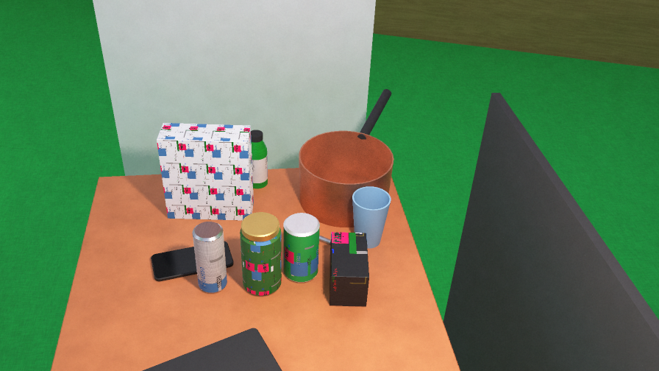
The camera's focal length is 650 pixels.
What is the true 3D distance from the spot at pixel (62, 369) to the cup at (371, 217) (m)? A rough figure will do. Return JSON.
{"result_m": 0.6}
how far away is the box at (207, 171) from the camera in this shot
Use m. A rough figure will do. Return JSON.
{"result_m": 1.3}
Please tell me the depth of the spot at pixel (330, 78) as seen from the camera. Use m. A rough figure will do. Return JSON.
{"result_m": 1.8}
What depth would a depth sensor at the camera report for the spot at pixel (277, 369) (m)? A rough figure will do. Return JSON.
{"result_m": 1.1}
